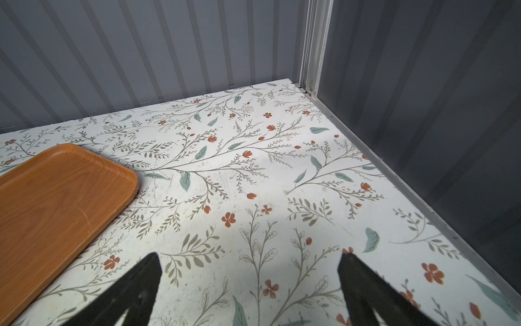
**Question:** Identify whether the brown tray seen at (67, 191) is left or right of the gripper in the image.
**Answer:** left

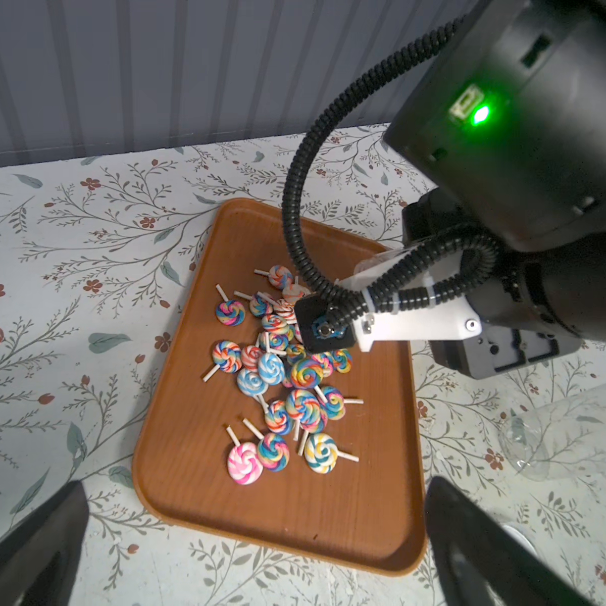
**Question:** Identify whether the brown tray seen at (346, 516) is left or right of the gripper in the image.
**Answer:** right

